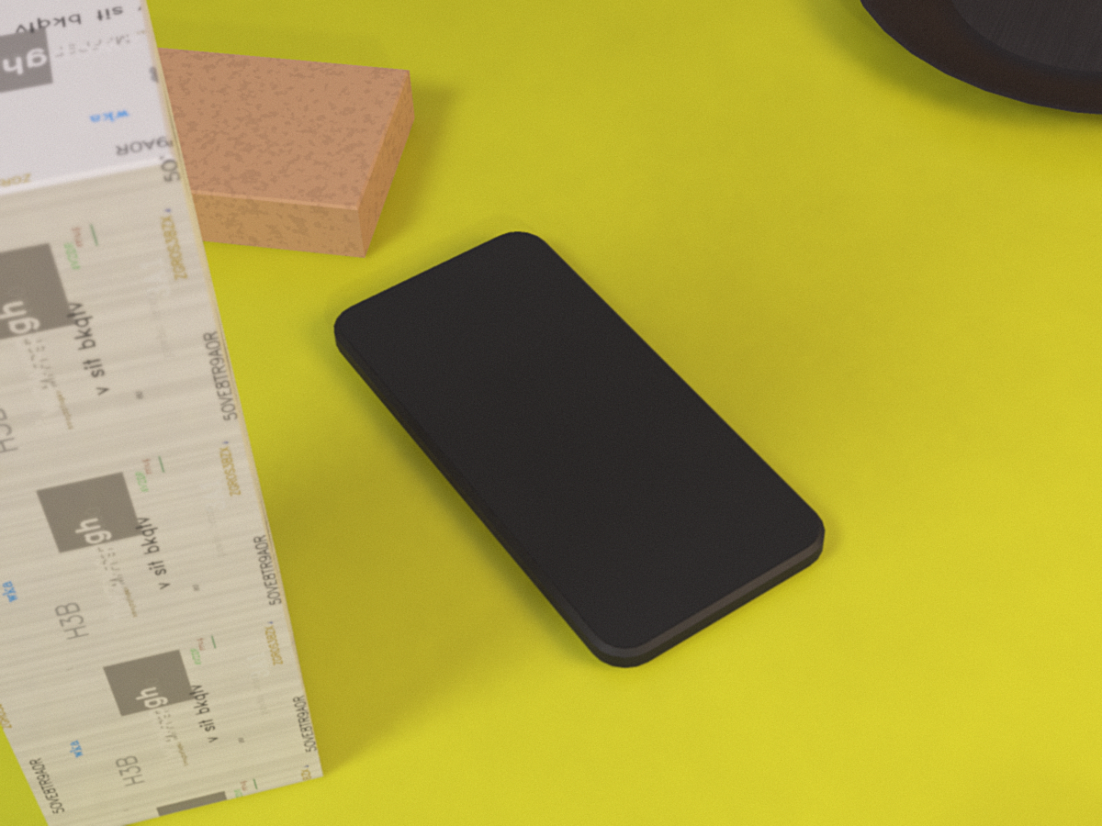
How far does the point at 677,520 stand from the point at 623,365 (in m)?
0.059

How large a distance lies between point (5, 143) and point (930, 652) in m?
0.275

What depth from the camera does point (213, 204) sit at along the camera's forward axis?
575 millimetres

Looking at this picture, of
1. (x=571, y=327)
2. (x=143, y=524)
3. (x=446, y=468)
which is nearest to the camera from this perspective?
(x=143, y=524)

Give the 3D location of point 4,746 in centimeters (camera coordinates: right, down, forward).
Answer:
(-13.9, 8.5, 46.7)

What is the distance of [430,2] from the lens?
0.671m

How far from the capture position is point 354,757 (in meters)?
0.461

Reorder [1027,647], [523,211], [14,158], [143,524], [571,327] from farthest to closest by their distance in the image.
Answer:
[523,211], [571,327], [1027,647], [143,524], [14,158]

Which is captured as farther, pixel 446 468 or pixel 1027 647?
pixel 446 468

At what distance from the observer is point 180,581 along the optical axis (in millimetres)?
388

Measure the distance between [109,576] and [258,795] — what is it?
0.098 m

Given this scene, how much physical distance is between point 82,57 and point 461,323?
0.766 feet

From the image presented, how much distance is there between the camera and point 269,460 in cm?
52.7

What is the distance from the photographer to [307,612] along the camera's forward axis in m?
0.491

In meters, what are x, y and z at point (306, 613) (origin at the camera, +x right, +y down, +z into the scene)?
(-0.065, 0.054, 0.491)

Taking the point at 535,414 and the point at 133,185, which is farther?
the point at 535,414

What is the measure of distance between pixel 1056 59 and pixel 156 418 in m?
0.394

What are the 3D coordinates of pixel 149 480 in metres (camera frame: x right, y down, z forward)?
(-0.079, 0.013, 0.363)

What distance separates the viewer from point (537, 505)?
0.503 metres

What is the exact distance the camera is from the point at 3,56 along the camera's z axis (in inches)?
12.88

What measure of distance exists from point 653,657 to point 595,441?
0.231 feet

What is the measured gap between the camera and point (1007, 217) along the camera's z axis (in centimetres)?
58.6

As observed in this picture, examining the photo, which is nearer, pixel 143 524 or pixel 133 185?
pixel 133 185
